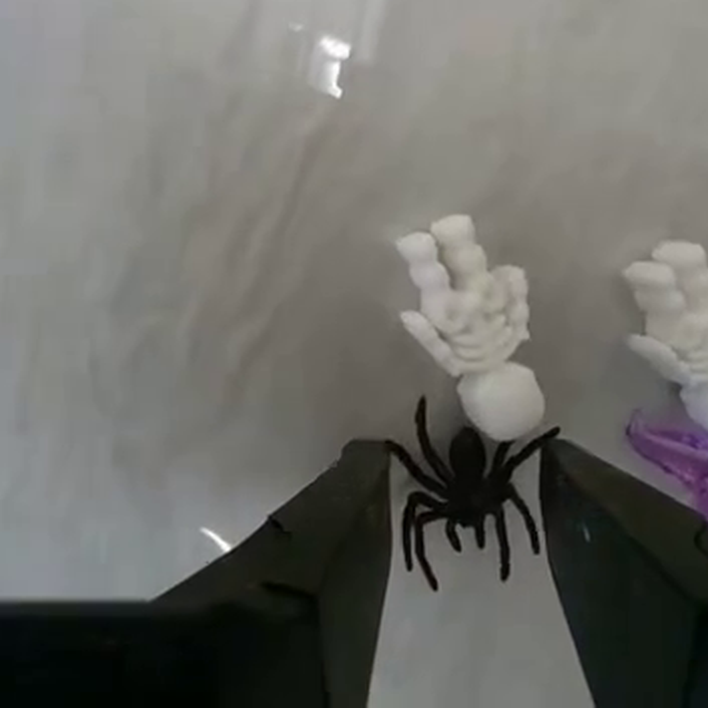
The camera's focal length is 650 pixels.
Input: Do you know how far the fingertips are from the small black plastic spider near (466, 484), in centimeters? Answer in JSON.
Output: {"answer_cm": 1.7}
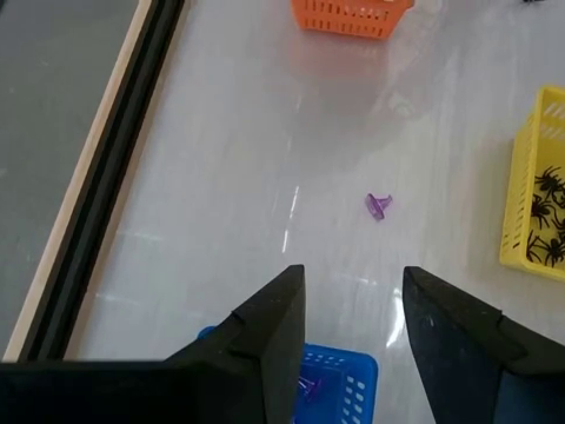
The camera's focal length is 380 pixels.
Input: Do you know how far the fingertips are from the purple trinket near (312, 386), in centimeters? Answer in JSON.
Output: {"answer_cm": 19.9}
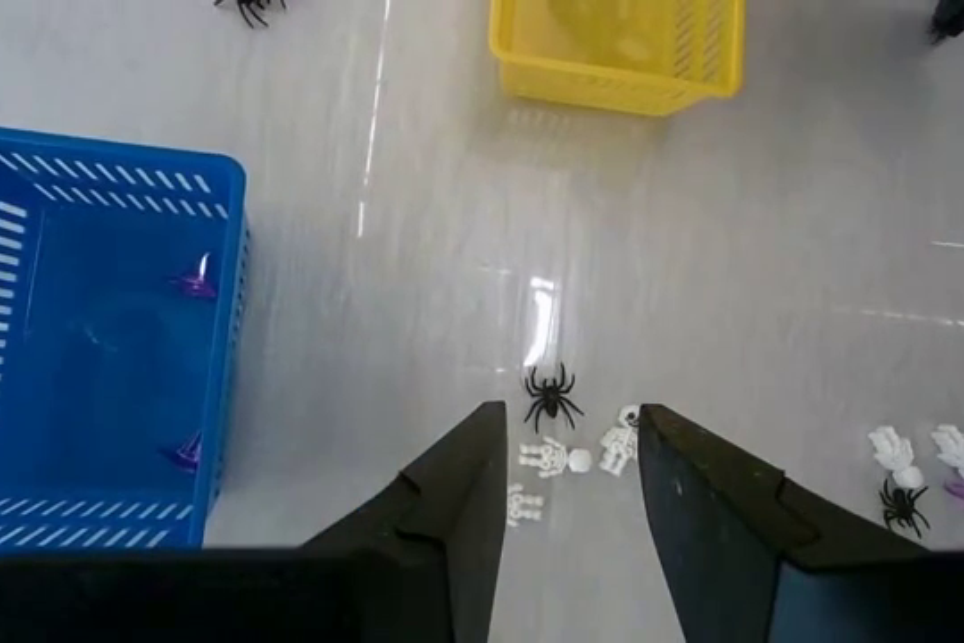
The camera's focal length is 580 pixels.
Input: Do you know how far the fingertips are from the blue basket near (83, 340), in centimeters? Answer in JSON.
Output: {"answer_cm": 24.9}
